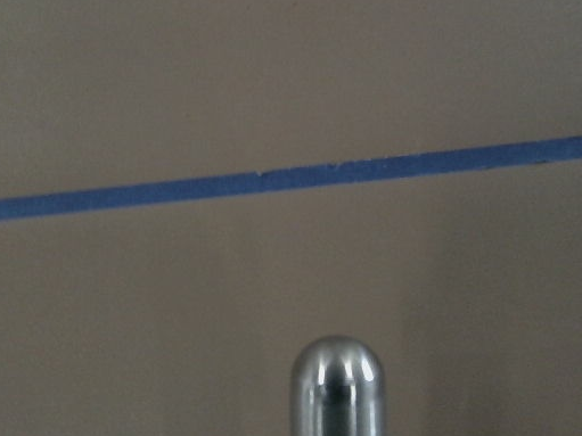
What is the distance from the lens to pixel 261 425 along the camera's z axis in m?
0.215

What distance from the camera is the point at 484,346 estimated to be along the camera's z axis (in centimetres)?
21.6

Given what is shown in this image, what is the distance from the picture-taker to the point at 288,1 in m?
0.241

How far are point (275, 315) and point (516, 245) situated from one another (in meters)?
0.105

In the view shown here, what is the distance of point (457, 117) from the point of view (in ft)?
0.750

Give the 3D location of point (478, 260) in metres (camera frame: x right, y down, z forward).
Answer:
(0.079, 0.018, 0.220)

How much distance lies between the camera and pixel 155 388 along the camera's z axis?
22.2 centimetres

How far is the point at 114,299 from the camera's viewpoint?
22.8cm

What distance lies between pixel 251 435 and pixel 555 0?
22.9cm

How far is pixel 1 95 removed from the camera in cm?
24.4

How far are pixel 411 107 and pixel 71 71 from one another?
0.507 feet

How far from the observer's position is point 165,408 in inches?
8.66

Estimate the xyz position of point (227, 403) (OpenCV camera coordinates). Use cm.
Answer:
(-2.6, 7.6, 21.8)

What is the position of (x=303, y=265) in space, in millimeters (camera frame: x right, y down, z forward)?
(5, 20, 224)

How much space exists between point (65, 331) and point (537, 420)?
19.8 centimetres

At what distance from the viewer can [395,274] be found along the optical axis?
22.2 centimetres

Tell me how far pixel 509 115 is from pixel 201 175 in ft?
0.448

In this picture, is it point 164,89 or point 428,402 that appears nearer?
point 428,402

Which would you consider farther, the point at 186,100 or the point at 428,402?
the point at 186,100

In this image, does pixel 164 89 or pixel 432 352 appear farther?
pixel 164 89

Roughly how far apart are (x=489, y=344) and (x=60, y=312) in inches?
7.11
